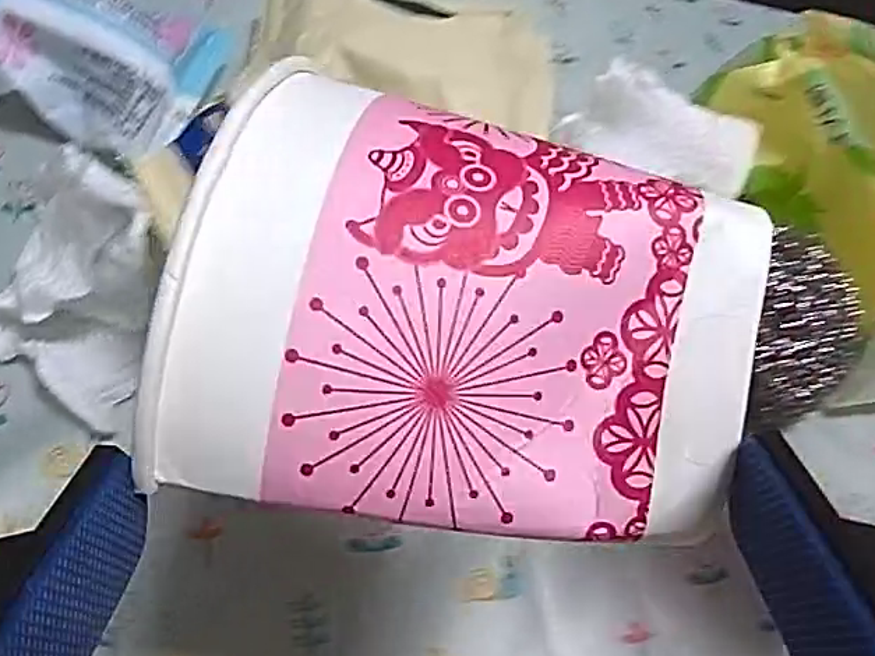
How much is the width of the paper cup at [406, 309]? Approx. 5.8 centimeters
